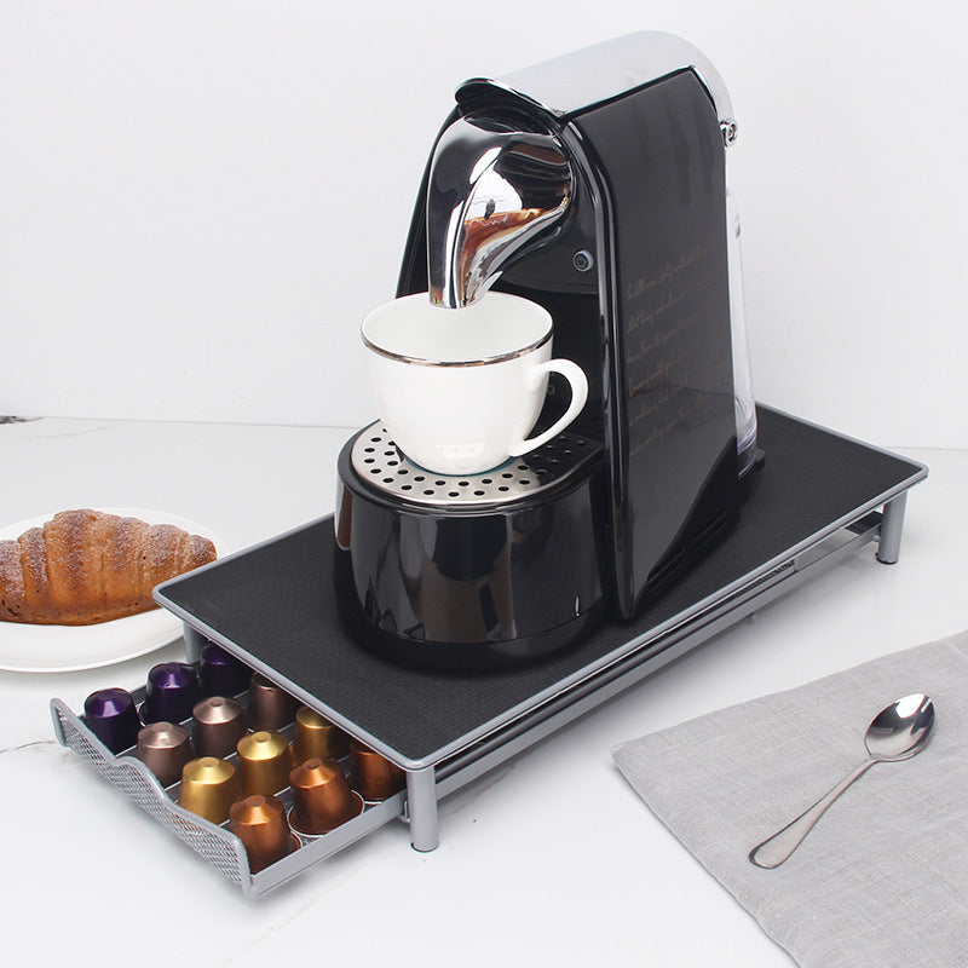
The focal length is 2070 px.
The camera is separated from the machine lid by 95.0 cm.
The camera sees the white ceramic cup at a depth of 92.1 cm.
The camera depth at the brown coffee capsule near x=322, y=797 is 90.8 cm.
